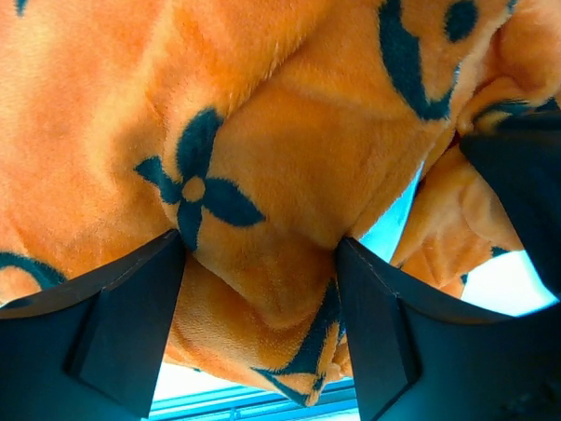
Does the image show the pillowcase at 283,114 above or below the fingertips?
Above
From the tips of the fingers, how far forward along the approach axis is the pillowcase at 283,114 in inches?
0.5 inches
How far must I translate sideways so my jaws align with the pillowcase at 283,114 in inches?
Right by 0.4 inches
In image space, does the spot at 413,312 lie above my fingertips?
No
